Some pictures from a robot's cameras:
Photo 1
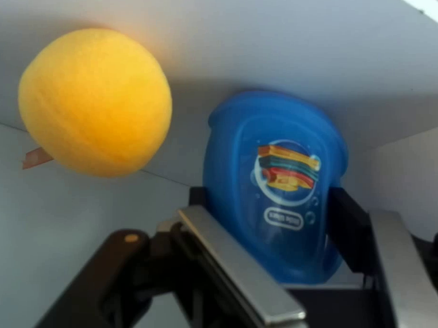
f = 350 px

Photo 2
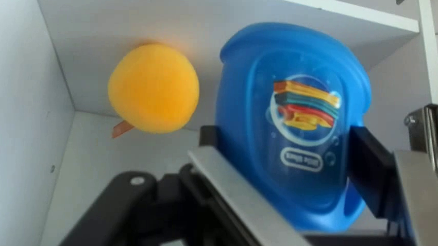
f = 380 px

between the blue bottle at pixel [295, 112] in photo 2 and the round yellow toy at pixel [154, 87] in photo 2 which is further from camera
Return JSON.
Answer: {"estimate": "round yellow toy"}
